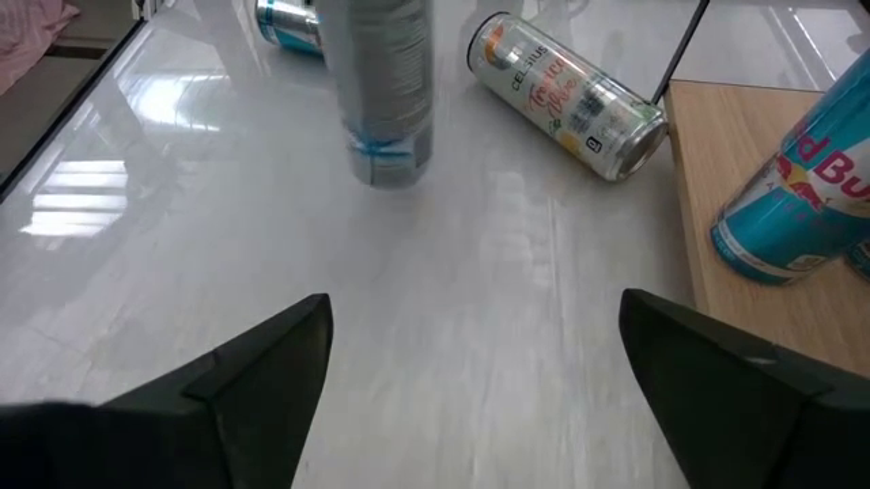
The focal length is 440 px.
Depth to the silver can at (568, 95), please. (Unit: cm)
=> 30.1 centimeters
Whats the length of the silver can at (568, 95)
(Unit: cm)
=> 16.2 centimeters
